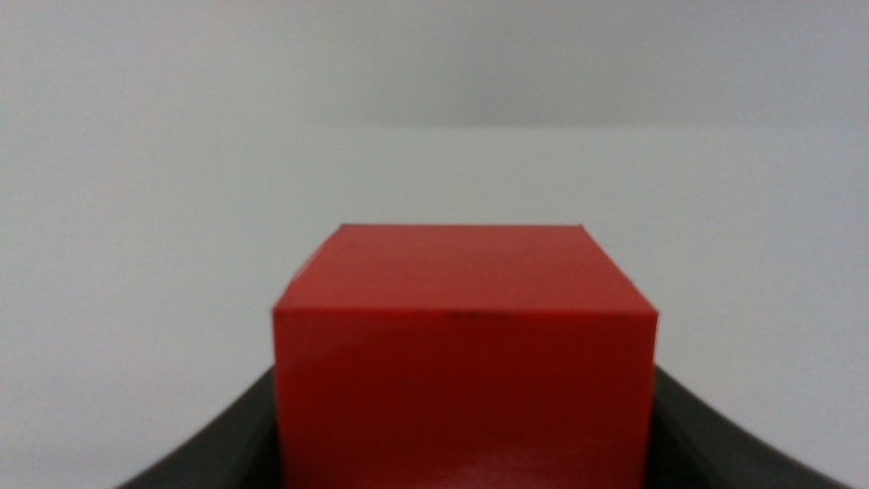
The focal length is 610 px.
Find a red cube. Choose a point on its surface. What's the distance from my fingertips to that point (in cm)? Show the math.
Where the fingertips would meet: pixel (463, 413), depth ≈ 11.9 cm
Red cube: pixel (466, 332), depth ≈ 8.2 cm
Forward = object depth - fingertip depth = 8.2 - 11.9 = -3.7 cm
Right of the fingertips ≈ -0.2 cm
Down from the fingertips ≈ -2.1 cm
Total distance = √(forward² + right² + down²) = √((-3.7)² + (-0.2)² + (-2.1)²) = 4.3 cm
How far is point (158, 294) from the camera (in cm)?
20.0
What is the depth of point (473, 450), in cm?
8.6
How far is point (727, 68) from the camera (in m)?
0.189
